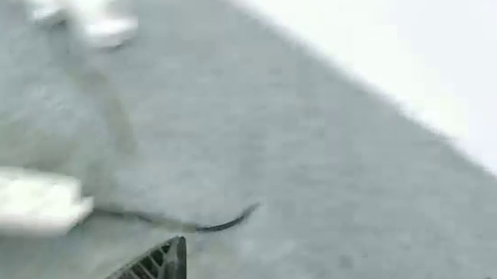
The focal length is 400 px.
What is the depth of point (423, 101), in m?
0.473
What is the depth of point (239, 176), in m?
0.312
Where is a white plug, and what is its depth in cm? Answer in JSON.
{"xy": [15, 199], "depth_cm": 21.9}
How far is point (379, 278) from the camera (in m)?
0.318
